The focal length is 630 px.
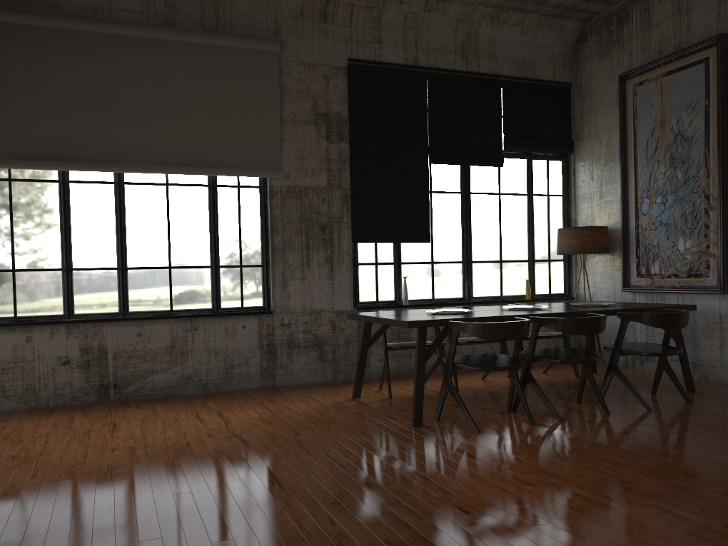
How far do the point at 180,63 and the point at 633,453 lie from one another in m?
6.61

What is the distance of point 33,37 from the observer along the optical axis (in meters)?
7.27

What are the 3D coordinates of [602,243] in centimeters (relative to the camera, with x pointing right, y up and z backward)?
(343, 43, -911)

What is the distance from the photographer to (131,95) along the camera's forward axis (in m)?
7.67

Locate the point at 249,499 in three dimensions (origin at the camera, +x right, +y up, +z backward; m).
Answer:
(-0.74, -1.47, -4.06)

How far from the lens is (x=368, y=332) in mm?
7350

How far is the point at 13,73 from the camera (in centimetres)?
720

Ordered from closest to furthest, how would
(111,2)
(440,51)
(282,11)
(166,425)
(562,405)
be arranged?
(166,425), (562,405), (111,2), (282,11), (440,51)

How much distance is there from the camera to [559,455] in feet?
16.0

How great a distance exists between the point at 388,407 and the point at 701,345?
4.24 m

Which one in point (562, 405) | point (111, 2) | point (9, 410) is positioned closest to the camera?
point (562, 405)

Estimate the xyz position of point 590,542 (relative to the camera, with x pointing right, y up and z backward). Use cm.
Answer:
(120, -142, -329)

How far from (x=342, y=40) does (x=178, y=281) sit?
3.93 meters

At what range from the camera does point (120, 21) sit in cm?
766

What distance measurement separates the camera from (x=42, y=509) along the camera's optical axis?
3.99 meters

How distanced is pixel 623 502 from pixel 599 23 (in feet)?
26.2

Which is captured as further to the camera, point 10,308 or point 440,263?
point 440,263

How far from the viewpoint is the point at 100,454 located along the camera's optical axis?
206 inches

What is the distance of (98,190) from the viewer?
7630mm

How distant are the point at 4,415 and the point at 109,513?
3.87m

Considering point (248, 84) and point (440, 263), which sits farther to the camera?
point (440, 263)

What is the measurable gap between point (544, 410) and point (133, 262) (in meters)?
5.11
